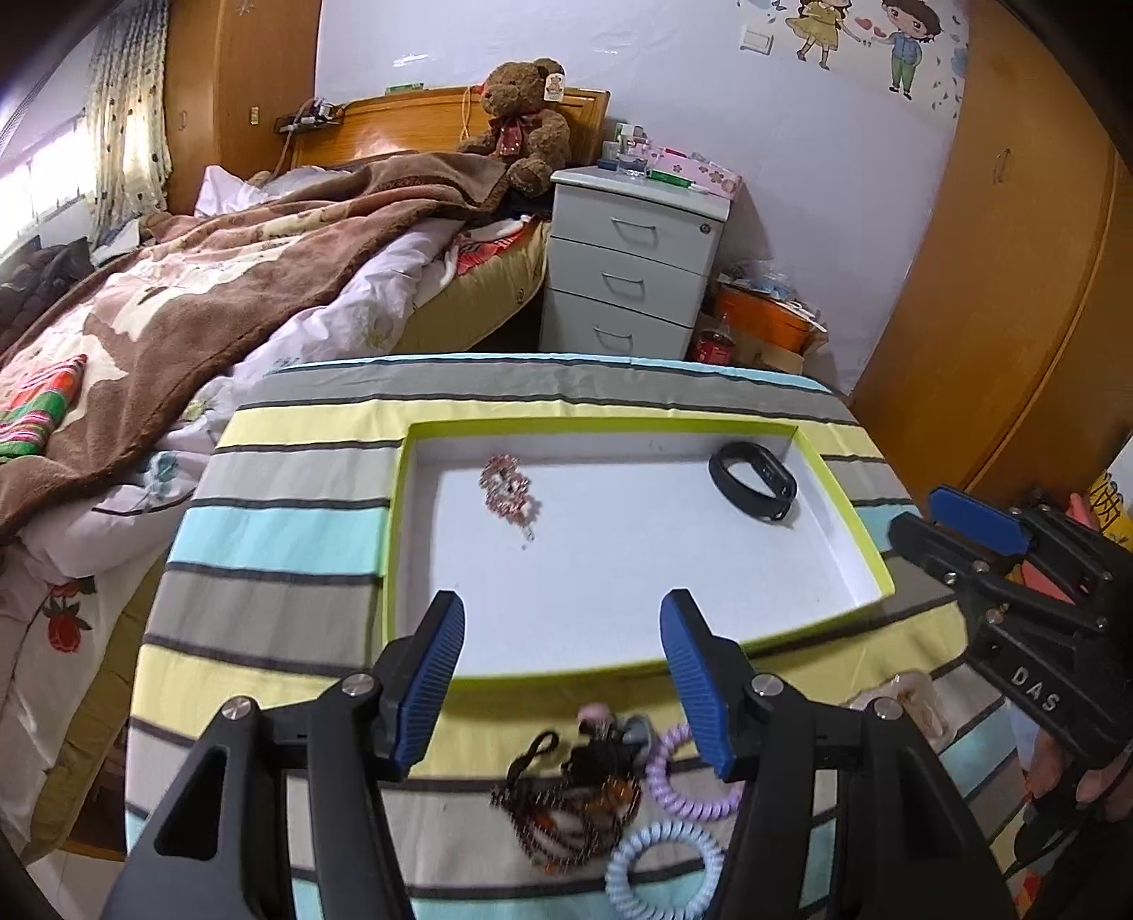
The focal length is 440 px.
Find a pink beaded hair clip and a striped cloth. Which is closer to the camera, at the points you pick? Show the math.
Pink beaded hair clip: pixel (509, 499), depth ≈ 25.2 cm
Striped cloth: pixel (269, 599), depth ≈ 19.0 cm
Depths: 19.0 < 25.2
Closer: striped cloth
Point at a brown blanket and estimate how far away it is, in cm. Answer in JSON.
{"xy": [304, 257], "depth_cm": 65.6}
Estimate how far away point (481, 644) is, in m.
0.194
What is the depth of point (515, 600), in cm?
21.2
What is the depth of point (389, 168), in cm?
83.5
